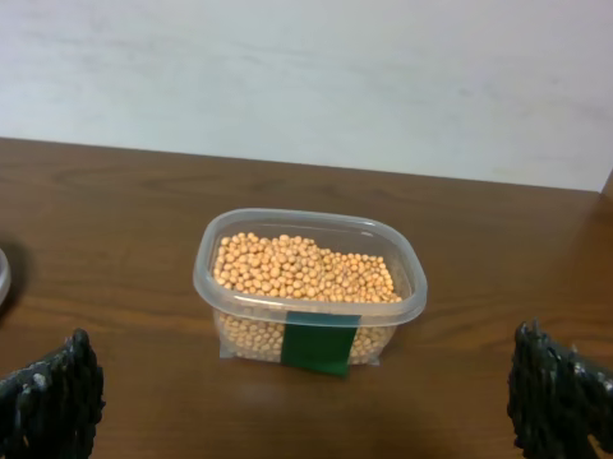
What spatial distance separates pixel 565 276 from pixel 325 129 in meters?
0.35

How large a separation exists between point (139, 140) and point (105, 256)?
26.5cm

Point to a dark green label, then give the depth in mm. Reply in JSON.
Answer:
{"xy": [317, 344], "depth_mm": 274}

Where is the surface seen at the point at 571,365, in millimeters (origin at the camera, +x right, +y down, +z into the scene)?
(49, 25, 78)

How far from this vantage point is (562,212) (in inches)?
23.01

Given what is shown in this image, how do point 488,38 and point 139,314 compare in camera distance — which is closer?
point 139,314

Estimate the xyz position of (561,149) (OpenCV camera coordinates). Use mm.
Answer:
(393, -123, 643)

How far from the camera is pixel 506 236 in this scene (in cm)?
50.3

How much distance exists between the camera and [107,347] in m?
0.29

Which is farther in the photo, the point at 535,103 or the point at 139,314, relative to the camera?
the point at 535,103

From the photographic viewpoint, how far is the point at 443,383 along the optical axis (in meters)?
0.30

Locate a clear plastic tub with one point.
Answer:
(275, 218)

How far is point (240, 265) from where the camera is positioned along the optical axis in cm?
29.3

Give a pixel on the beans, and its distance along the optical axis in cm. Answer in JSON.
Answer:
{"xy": [302, 270], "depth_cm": 30.0}

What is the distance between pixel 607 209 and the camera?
604 millimetres

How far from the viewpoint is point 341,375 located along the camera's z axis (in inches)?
11.71

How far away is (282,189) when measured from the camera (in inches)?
21.27

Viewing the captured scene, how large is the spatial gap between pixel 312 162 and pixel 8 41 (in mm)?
425

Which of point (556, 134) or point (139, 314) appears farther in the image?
point (556, 134)

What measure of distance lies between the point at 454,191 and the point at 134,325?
46.1 centimetres
